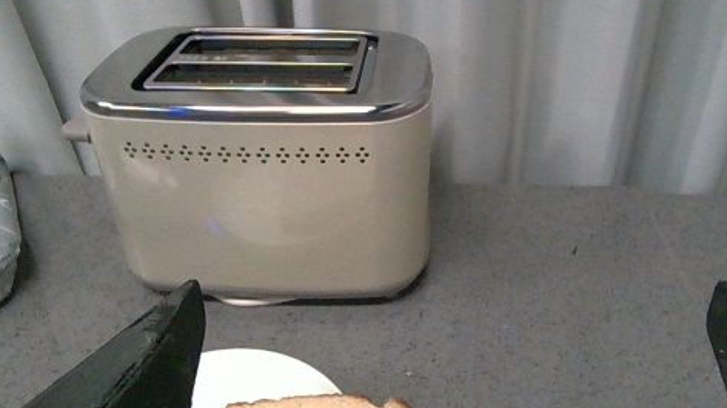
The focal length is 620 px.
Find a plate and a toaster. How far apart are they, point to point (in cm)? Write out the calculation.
Plate: pixel (241, 374), depth ≈ 42.8 cm
Toaster: pixel (264, 153), depth ≈ 41.6 cm
Difference in the image plane ≈ 15.6 cm
Depth difference = 42.8 - 41.6 = 1.2 cm
Total distance = sqrt(difference in the image plane^2 + depth difference^2) = sqrt(15.6^2 + 1.2^2) = 15.6 cm
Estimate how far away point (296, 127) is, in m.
0.405
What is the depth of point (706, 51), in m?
0.595
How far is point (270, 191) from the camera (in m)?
0.432
